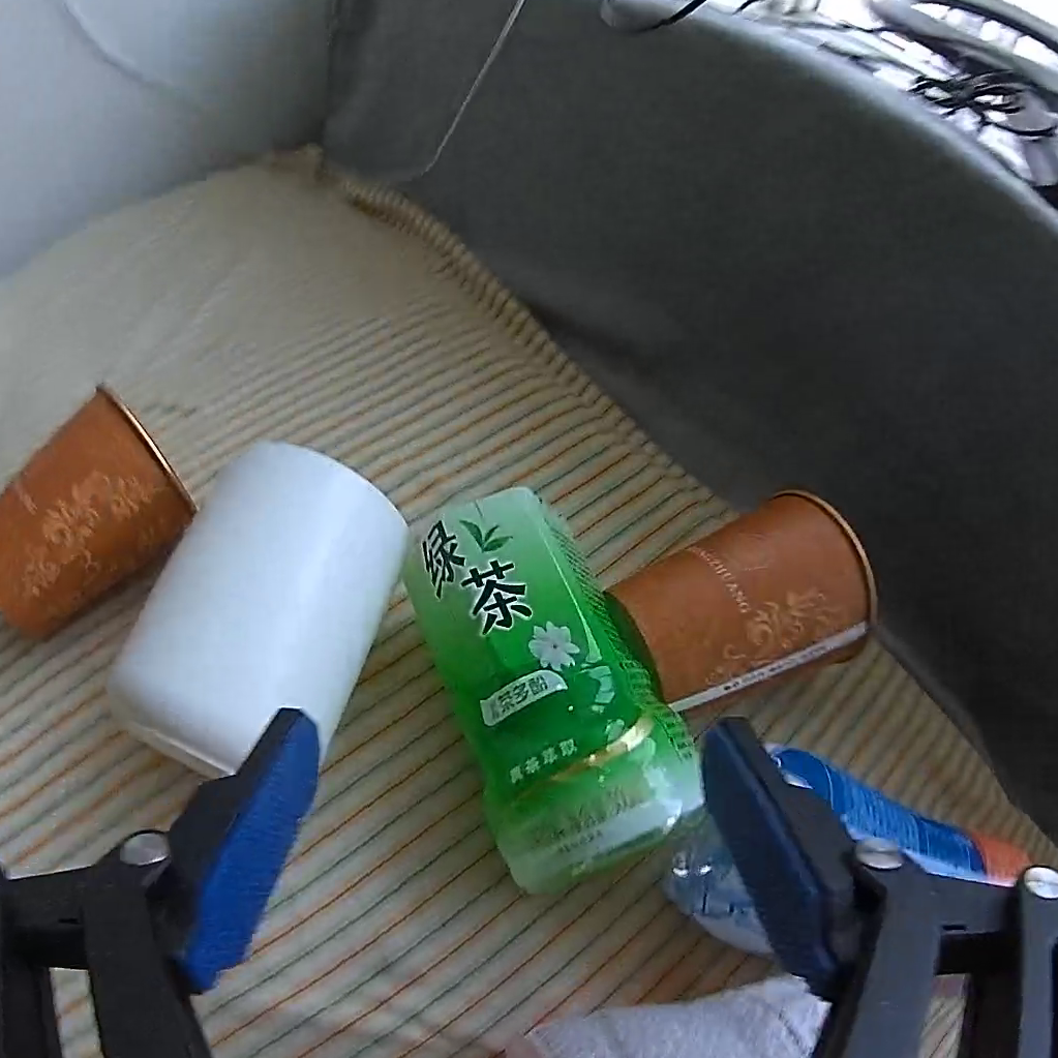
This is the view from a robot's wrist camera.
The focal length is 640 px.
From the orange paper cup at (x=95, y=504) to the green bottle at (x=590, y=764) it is 181mm.
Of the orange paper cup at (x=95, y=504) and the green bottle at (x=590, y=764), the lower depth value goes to the green bottle.
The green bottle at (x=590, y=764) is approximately 53mm in width.
